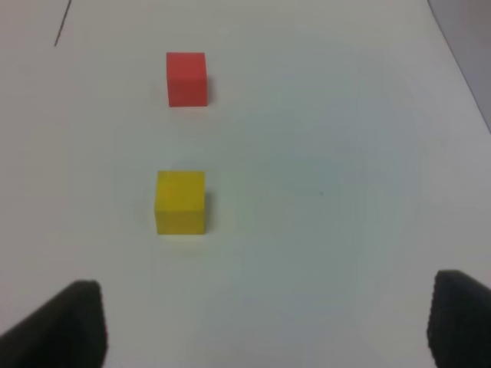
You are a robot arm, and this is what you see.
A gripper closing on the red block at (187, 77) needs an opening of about 0.041 m.
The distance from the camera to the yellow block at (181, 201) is 0.383 m.
